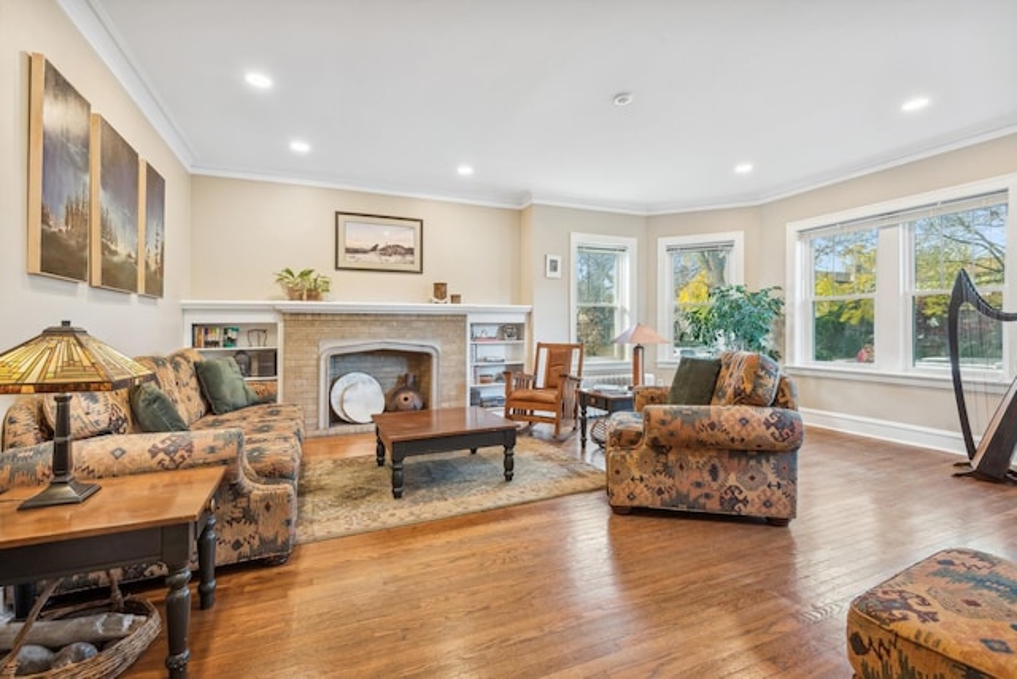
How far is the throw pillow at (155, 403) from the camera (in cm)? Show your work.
Edges: (134, 420), (185, 420)
Actual size: about 24.5 cm
Size in the image = 185 - 134 = 51 px
Focal length: about 470 px
Depth = focal length * actual size / size in the image = 470 * 24.5 / 51 = 225.8 cm
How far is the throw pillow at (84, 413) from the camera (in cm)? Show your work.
Edges: (43, 418), (127, 413)
Actual size: about 37.1 cm
Size in the image = sqrt((127 - 43)^2 + (418 - 413)^2) = 84 px
Depth = focal length * actual size / size in the image = 470 * 37.1 / 84 = 207.6 cm
